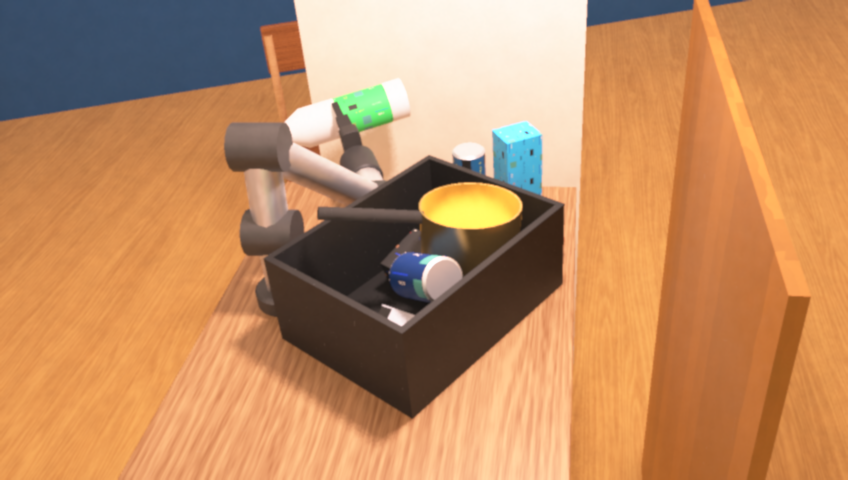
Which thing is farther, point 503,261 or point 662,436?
point 662,436

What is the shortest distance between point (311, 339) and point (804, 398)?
1.66 metres

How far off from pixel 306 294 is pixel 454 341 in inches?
9.36

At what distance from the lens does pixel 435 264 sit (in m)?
1.24

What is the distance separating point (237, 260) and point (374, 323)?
2.07 meters

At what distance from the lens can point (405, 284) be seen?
1.28 metres

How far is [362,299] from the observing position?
1456 millimetres

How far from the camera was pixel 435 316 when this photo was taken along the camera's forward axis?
3.839 ft

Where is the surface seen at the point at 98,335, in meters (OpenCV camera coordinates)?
(-1.124, 0.330, 2.820)

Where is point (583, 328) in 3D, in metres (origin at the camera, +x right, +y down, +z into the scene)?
(0.519, 0.288, 2.658)

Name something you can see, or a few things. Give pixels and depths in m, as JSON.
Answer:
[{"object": "pot", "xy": [453, 212], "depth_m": 1.439}]

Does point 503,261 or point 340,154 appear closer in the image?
point 503,261

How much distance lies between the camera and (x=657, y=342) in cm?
189.0

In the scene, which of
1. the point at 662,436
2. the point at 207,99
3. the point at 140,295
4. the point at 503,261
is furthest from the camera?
the point at 207,99

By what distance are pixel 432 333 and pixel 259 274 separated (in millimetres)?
494

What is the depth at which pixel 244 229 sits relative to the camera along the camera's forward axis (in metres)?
1.36

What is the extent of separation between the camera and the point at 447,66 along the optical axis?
1.90 meters

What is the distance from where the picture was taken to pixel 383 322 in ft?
3.75
